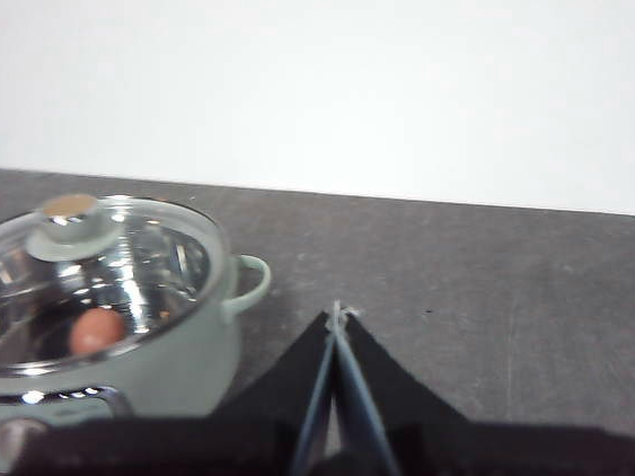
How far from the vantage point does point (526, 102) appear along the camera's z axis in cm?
71.4

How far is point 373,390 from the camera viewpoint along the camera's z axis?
89 mm

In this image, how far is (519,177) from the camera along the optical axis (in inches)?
30.44

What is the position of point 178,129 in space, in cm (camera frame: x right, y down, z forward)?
(-22.6, -17.8, 83.9)

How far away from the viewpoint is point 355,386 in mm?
96

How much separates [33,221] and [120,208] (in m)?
0.076

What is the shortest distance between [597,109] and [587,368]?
38.7 centimetres

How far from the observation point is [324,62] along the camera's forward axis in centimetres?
74.3

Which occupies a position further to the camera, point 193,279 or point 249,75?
point 249,75

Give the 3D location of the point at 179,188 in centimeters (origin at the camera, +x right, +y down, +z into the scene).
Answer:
(-22.9, -8.2, 85.9)

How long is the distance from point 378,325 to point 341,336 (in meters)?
0.464

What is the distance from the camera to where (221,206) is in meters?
0.807

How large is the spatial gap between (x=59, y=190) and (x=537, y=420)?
775 millimetres

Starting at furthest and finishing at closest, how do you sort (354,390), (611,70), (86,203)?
1. (611,70)
2. (86,203)
3. (354,390)

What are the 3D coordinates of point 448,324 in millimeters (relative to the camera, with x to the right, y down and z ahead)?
(146, 97, 565)

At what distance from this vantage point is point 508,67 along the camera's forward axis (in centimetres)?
69.6

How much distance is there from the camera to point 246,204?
2.660 ft

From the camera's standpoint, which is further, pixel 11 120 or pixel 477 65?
pixel 11 120

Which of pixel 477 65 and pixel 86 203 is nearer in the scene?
pixel 86 203

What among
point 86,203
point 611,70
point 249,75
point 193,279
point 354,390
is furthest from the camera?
point 249,75

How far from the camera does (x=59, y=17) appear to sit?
77.4 cm

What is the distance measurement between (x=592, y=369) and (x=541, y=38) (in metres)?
0.432

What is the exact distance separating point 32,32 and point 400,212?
0.630m
